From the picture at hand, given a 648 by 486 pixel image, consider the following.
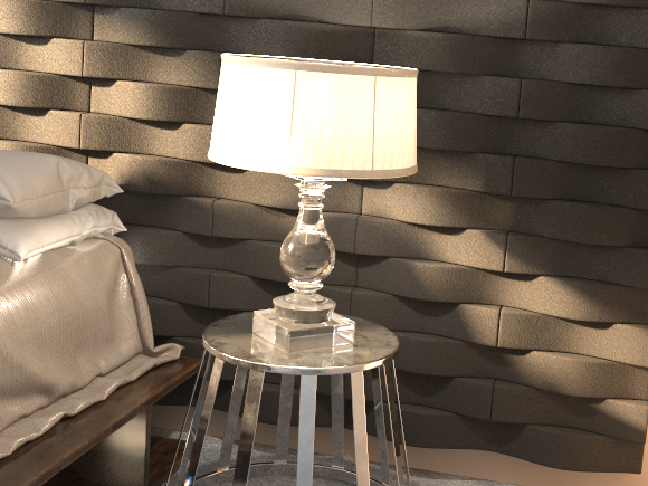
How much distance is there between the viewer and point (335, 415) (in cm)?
261

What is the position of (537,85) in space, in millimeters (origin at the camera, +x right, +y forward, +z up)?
(534, 2400, 393)

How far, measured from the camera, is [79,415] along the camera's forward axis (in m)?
2.35

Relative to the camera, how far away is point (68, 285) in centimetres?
242

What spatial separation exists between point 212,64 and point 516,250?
37.1 inches

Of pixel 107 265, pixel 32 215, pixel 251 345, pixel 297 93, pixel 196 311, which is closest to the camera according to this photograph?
pixel 297 93

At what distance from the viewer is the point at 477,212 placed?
252 centimetres

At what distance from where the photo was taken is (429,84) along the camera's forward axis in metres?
2.51

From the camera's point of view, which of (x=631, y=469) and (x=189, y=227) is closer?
(x=631, y=469)

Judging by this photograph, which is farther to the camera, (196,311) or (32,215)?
(196,311)

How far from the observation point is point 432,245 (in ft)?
8.48

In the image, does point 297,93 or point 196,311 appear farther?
point 196,311

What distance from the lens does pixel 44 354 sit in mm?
2302

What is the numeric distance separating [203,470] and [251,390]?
0.67 metres

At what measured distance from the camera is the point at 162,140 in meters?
2.76

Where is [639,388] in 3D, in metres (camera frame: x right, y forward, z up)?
(0.81, 2.49, -0.38)

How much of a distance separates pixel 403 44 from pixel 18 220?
103 cm

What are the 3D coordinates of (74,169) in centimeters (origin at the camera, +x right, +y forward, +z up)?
(-64, 263, 19)

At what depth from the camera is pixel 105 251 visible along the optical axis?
264cm

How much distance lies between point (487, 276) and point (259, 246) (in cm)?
62

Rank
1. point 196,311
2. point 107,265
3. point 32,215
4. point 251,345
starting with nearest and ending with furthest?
point 251,345 → point 32,215 → point 107,265 → point 196,311

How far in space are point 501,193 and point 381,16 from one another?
0.55 metres

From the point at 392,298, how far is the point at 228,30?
843mm
